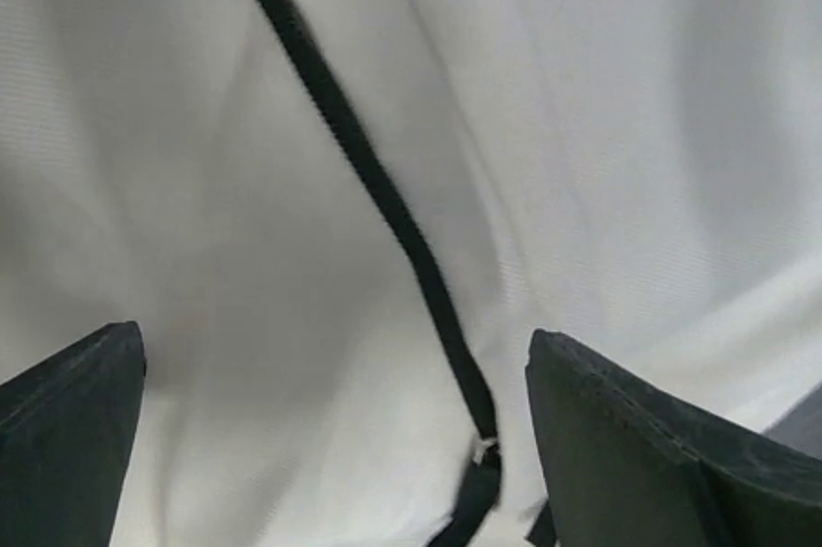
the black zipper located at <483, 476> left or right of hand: Right.
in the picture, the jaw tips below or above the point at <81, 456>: Above.
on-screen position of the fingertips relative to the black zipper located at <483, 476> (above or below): Above.
